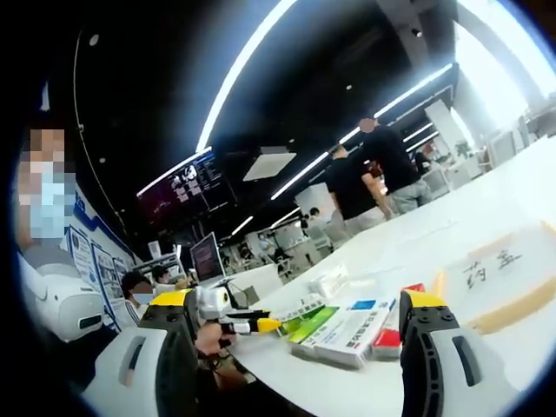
distance from camera to the spot at [404, 153]:
148 cm
sensor-to-spot at [402, 282] distance:
33 cm
more remote of the spot at [316, 289] and the spot at [259, 201]:
the spot at [259, 201]
